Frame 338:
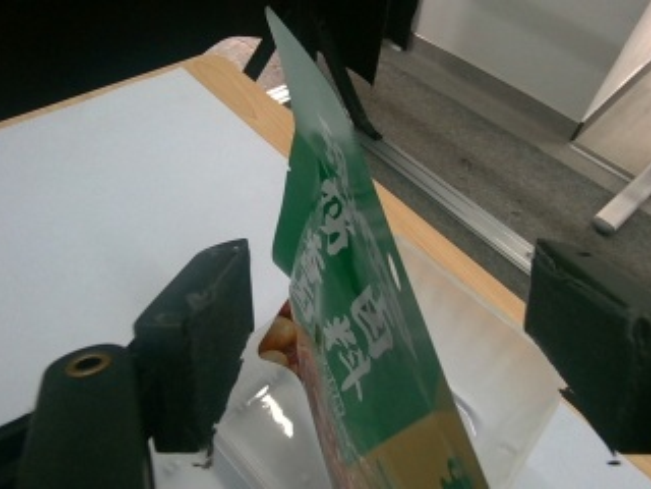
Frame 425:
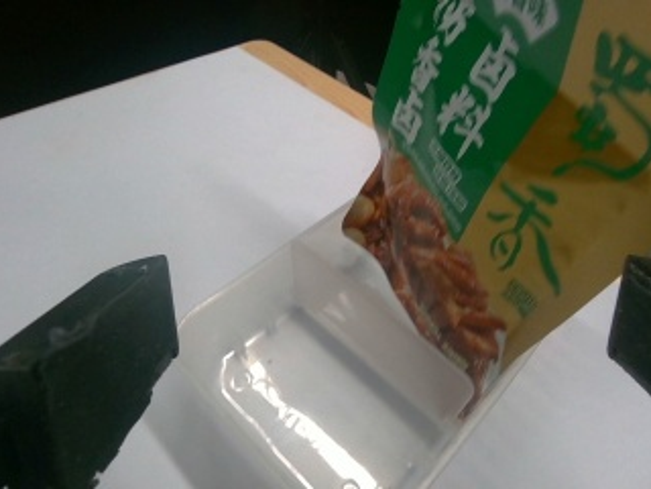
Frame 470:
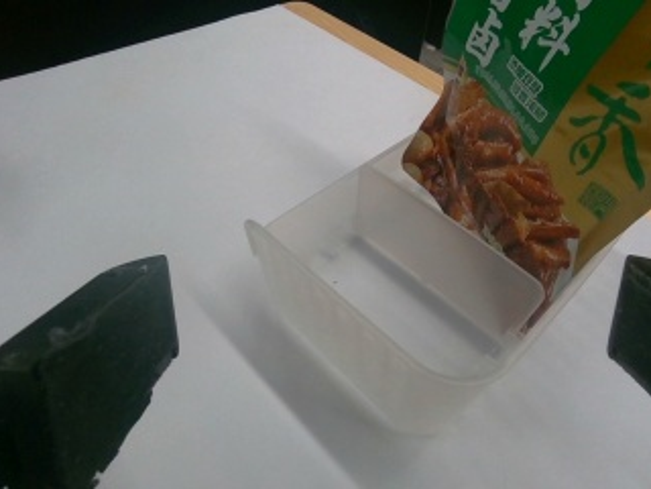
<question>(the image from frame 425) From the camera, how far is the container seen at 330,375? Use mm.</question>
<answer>270 mm.</answer>
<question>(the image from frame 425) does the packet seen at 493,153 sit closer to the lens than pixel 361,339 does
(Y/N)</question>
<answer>Y.</answer>
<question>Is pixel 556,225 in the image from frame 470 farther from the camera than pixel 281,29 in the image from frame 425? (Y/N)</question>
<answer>N.</answer>
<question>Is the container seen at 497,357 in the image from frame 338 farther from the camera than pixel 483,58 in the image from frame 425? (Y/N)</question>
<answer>Y.</answer>
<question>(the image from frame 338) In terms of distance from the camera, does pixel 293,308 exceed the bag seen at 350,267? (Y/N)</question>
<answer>Y.</answer>
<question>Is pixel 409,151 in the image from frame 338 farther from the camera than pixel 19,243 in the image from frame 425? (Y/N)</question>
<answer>Y.</answer>
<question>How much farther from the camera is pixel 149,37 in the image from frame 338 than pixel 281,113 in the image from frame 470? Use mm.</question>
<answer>686 mm.</answer>
